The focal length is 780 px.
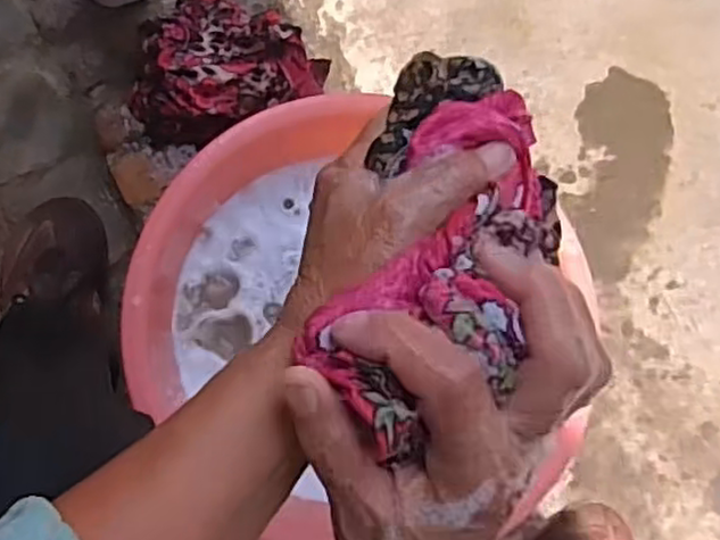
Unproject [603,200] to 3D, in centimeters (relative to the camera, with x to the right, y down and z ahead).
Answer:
(25.5, -8.2, 91.2)

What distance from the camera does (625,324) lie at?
90.7cm

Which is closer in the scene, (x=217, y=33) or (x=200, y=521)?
(x=200, y=521)

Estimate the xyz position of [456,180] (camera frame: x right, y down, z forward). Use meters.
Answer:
(0.033, -0.035, 0.301)

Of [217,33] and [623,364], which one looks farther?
[623,364]

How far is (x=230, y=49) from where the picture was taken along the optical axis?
2.299ft

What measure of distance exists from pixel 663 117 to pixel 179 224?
1.929 ft

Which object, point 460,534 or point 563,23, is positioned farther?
point 563,23

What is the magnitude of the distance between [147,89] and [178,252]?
0.557 ft

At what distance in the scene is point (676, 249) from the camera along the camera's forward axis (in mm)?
920

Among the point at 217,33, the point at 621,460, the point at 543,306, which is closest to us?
the point at 543,306

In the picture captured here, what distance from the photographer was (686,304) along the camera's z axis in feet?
3.015

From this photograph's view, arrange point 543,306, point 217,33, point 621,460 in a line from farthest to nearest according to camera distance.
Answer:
point 621,460 → point 217,33 → point 543,306

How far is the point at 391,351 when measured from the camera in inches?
9.99

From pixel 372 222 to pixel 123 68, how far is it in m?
0.526

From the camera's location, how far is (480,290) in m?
0.265

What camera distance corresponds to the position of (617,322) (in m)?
0.904

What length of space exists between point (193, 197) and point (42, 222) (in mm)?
162

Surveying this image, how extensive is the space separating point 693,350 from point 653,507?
0.552 feet

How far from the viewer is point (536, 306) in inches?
10.55

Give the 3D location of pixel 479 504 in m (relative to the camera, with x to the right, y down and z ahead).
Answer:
(0.034, 0.072, 0.266)

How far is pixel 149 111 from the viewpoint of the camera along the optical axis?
0.719 m

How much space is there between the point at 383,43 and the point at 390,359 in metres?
0.678
